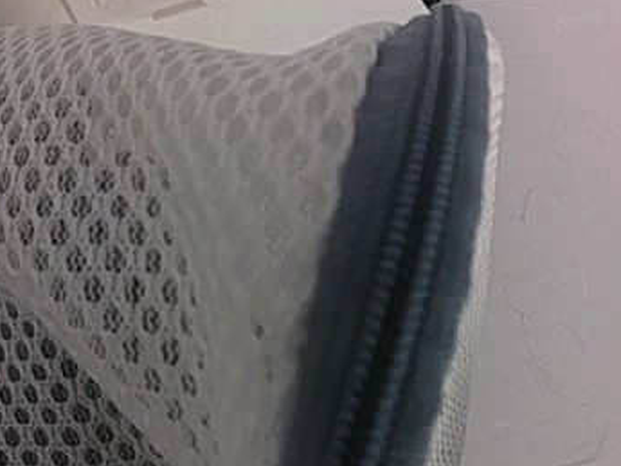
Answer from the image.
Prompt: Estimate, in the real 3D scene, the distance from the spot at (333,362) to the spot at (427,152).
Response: 25 mm.

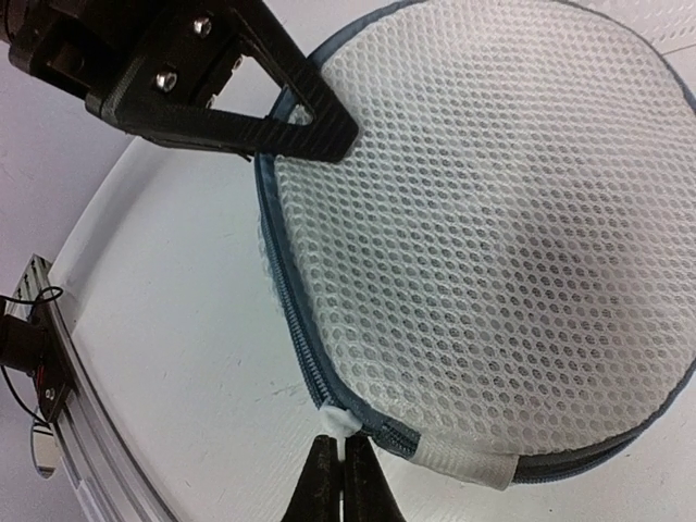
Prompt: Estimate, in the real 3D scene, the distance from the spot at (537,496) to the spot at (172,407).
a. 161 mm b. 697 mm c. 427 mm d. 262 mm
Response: d

